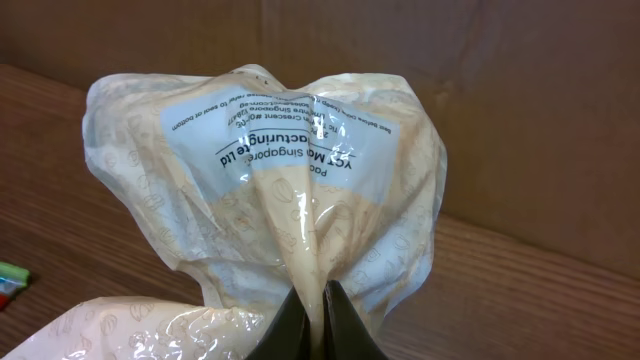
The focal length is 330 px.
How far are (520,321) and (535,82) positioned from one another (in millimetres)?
184

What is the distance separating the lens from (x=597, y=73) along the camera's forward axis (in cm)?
19.1

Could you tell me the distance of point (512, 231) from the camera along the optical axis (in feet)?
0.98

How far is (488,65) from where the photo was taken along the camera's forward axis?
0.21m

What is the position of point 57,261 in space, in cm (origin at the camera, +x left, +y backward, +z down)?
(21.1, -26.1, 6.7)

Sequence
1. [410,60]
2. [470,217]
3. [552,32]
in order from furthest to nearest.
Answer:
[470,217]
[410,60]
[552,32]

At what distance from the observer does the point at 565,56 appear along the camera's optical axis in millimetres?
190

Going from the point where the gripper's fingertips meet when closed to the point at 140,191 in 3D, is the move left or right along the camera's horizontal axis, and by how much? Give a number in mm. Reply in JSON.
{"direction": "left", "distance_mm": 71}

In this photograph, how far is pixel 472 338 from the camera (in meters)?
0.25

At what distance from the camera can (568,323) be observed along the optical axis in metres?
0.26

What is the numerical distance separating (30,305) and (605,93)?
41.9 centimetres

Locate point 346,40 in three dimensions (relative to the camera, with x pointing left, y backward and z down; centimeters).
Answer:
(-2.1, -23.2, -9.9)

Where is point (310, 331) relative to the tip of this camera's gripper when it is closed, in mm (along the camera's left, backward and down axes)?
(1, 17, 2)

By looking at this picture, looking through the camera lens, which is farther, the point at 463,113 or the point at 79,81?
the point at 79,81

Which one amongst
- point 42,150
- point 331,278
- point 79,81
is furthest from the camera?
point 79,81

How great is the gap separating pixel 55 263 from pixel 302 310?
11.15 inches

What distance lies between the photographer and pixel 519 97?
0.22 m

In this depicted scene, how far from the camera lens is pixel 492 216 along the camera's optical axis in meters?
0.30

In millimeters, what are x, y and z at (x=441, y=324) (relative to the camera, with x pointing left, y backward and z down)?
(-96, -250, 113)

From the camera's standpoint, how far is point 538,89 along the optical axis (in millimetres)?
208

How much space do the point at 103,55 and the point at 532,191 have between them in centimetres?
43.3

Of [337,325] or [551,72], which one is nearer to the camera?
[337,325]

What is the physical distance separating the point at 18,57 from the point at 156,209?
1.445 ft

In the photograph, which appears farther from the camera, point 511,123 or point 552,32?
point 511,123

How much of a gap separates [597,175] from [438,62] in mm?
145

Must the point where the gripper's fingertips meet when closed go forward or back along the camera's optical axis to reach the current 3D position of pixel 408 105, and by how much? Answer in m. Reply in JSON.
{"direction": "forward", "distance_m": 0.046}

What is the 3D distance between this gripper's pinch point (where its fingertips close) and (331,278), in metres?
0.008
